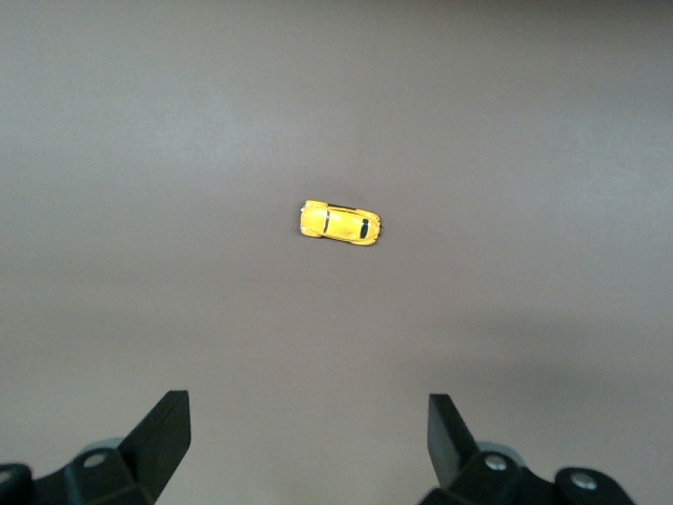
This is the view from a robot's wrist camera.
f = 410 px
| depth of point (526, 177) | 53.6 cm |
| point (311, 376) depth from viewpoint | 58.9 cm |
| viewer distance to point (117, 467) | 10.7 cm |
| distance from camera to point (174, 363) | 60.4 cm |
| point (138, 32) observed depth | 55.5 cm |
